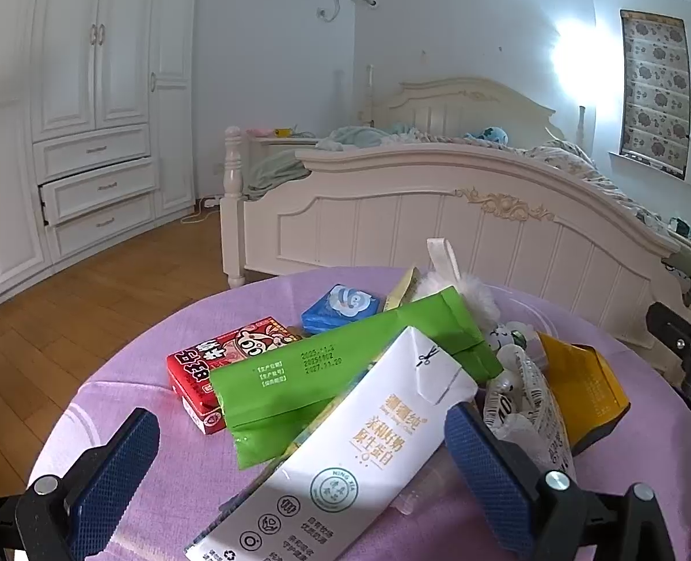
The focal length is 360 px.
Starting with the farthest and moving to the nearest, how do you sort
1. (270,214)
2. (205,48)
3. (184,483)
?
(205,48) > (270,214) > (184,483)

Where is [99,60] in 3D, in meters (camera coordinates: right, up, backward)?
(-1.361, 1.353, -1.411)

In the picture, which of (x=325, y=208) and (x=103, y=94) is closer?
(x=325, y=208)

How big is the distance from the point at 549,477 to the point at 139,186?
2.466 m

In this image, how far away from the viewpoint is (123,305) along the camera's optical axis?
1.320m

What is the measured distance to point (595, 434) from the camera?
0.191 meters

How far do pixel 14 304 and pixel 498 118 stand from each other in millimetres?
3565

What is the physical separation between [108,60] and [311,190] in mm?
1656

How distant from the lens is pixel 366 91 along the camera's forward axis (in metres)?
2.870

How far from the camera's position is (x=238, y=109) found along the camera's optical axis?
8.246 feet

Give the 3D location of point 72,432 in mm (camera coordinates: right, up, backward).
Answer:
(-175, -97, -165)

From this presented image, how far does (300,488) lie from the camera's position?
0.107 meters

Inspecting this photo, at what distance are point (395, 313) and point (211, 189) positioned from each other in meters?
2.807

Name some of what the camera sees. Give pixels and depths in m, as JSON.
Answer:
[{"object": "white milk carton", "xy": [339, 468], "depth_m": 0.112}, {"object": "green pouch", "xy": [339, 370], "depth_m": 0.187}]

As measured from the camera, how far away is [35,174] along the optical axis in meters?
1.254

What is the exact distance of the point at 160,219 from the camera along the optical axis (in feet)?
7.467

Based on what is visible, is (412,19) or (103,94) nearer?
(103,94)

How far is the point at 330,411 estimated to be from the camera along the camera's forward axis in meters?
0.126
